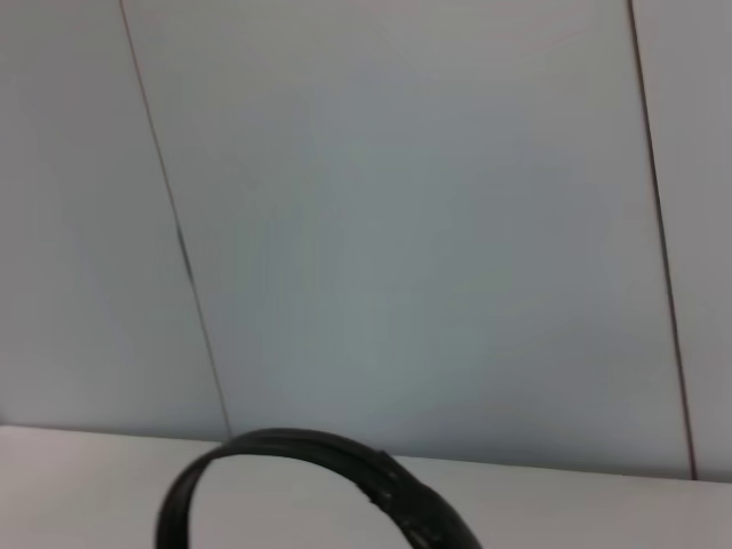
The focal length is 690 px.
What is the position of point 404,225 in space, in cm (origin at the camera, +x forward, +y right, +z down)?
(51.3, 2.3, -3.7)

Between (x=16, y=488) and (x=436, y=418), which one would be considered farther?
(x=16, y=488)

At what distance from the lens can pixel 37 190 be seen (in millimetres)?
699

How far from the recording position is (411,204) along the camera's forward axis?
506mm

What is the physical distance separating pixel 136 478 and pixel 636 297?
0.436 m

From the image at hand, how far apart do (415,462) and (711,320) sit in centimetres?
23.6

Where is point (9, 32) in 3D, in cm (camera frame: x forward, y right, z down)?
(65.8, -34.3, -23.0)

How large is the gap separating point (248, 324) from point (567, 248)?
0.292m

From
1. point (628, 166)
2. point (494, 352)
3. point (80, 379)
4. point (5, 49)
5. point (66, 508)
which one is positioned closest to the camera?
point (628, 166)

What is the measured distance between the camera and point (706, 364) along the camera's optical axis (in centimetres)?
43.6

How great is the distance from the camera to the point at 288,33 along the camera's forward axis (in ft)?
1.696

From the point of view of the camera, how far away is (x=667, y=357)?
44.7cm

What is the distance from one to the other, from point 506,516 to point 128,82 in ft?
1.527

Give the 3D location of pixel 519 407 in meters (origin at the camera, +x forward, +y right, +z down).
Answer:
(0.508, 0.107, 0.096)

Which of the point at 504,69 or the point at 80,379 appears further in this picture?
the point at 80,379

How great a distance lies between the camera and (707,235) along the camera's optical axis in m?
0.416

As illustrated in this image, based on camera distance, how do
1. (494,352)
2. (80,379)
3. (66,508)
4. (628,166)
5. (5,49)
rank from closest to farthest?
(628,166) < (494,352) < (66,508) < (5,49) < (80,379)

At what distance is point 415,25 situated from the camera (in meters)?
0.468

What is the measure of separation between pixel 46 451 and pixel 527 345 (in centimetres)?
52.1

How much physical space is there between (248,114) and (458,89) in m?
0.180

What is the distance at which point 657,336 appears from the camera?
44.6cm

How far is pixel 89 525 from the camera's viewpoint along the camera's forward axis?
53.0 cm

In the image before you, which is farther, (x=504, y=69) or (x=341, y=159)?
(x=341, y=159)
